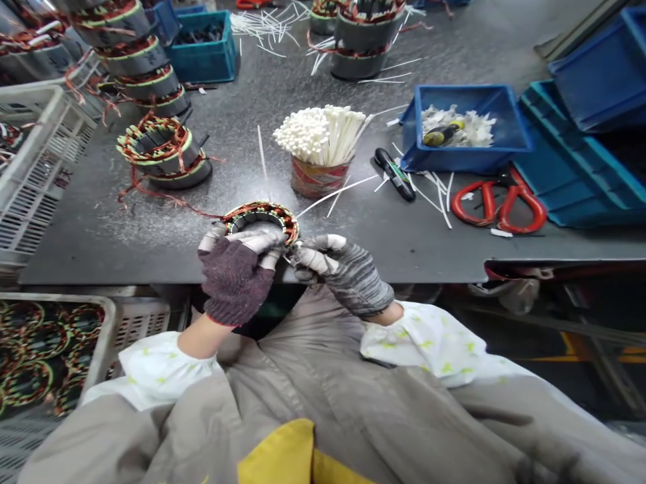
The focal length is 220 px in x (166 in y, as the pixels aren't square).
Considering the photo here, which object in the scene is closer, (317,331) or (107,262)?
(107,262)

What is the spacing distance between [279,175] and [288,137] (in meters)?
0.135

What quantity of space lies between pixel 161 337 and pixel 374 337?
262 mm

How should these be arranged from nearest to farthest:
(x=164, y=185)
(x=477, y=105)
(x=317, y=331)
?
(x=164, y=185)
(x=317, y=331)
(x=477, y=105)

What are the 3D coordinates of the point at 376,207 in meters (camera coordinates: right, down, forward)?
(0.081, -0.074, 0.392)

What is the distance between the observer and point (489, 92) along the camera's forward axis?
0.465 metres

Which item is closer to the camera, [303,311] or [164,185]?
[164,185]

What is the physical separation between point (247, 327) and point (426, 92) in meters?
0.719

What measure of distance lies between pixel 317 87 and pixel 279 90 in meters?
0.086

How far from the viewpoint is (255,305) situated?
0.768 feet

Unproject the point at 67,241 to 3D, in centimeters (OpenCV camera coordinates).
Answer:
(-44.5, 0.0, 28.7)

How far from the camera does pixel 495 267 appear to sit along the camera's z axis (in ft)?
2.122

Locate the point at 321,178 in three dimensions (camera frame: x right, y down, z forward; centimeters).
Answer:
(-0.5, -12.1, 32.4)

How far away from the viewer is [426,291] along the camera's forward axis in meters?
0.869

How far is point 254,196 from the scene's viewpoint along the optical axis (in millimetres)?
370

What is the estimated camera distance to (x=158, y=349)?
21.6 centimetres

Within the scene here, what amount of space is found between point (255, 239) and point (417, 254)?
248 mm

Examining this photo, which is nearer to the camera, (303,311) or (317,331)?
(317,331)

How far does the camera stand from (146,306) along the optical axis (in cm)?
45.3

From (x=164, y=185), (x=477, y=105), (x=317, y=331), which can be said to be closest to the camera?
(x=164, y=185)

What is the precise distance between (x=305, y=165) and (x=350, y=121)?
88 mm

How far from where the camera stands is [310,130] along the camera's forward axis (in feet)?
0.823

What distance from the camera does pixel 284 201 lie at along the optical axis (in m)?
0.376
